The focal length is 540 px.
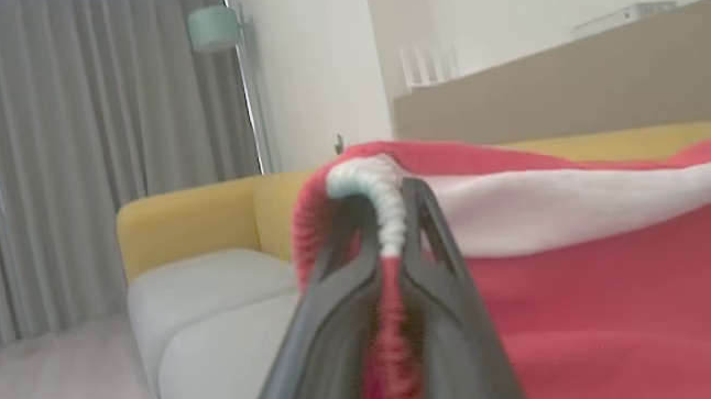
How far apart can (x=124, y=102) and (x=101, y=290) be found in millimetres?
1140

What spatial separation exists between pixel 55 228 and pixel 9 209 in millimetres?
258

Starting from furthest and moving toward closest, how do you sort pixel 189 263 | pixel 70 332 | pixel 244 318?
pixel 70 332
pixel 189 263
pixel 244 318

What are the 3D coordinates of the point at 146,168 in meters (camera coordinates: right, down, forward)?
(-1.292, -0.196, 3.408)

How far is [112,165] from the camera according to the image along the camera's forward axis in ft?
10.93

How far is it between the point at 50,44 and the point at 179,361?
268.8 centimetres

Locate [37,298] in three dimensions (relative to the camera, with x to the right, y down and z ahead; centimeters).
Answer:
(-179.6, 55.8, 317.0)

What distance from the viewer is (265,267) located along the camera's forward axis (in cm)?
197.0

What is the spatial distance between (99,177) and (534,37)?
272.3cm

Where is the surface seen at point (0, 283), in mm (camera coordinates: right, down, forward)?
(-1963, 460, 3091)

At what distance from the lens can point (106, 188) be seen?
3317 millimetres

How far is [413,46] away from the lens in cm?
197.0

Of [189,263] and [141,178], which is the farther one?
[141,178]

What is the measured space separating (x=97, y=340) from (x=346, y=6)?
2.07 meters

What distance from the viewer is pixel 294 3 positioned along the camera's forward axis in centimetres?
254.2

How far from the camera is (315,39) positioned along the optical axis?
2.41 m

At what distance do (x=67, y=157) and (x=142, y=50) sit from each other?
2.609 ft

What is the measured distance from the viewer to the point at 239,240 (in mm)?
2730

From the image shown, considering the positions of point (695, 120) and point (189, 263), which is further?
point (189, 263)

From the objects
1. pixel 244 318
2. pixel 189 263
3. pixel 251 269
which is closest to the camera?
pixel 244 318

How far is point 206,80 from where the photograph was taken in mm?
3548

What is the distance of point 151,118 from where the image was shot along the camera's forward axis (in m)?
3.41

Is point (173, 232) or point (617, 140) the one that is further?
point (173, 232)
